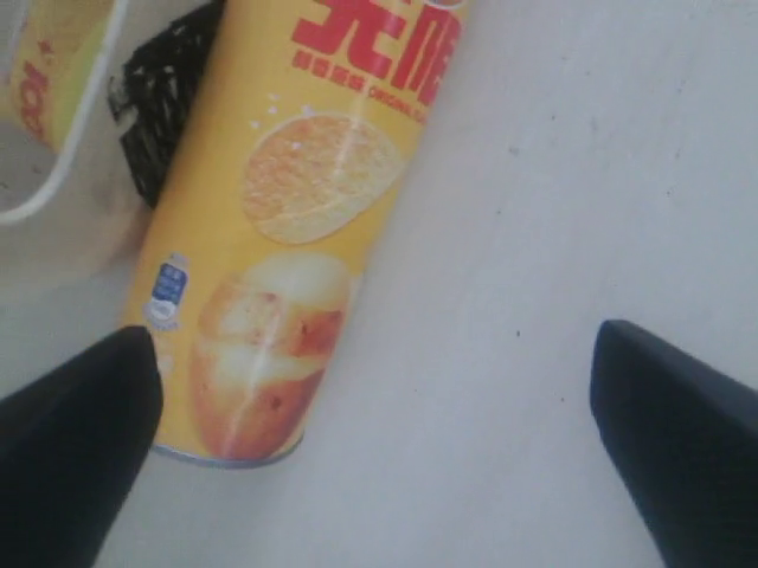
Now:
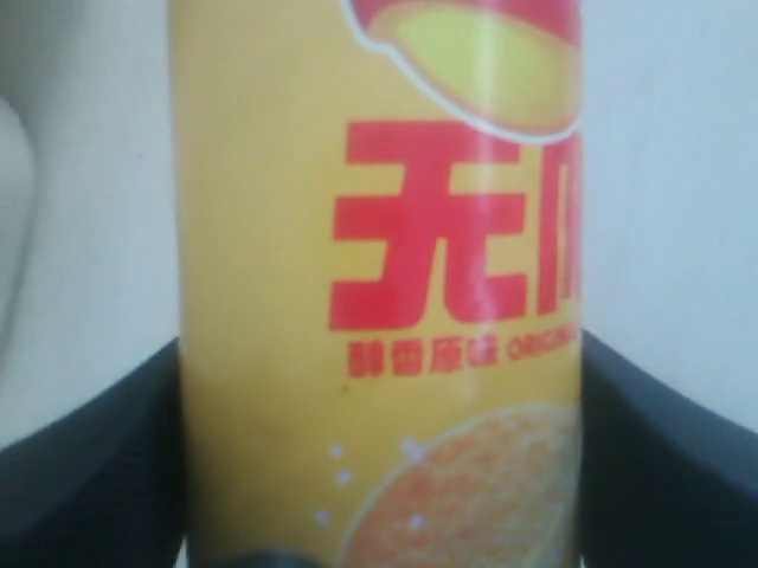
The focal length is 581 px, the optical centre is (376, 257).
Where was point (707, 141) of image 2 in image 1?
out of view
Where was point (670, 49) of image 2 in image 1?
out of view
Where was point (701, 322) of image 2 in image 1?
out of view
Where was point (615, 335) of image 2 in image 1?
out of view
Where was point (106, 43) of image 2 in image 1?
out of view
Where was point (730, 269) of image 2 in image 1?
out of view
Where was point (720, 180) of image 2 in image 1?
out of view
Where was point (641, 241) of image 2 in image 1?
out of view
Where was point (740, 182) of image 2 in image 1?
out of view
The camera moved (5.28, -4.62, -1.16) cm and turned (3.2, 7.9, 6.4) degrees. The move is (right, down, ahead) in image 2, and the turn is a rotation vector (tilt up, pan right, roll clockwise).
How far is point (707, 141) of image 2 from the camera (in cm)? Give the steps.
Match in image 1: out of view, so can't triangulate
Estimated depth ~ 23.5 cm
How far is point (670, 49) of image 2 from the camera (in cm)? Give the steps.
Match in image 1: out of view, so can't triangulate
Estimated depth ~ 23.4 cm
